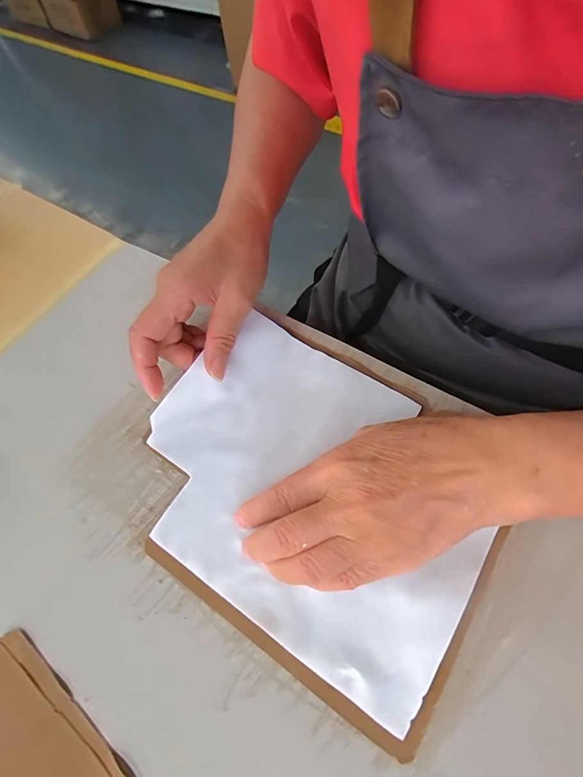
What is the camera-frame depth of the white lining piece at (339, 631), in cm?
25.5
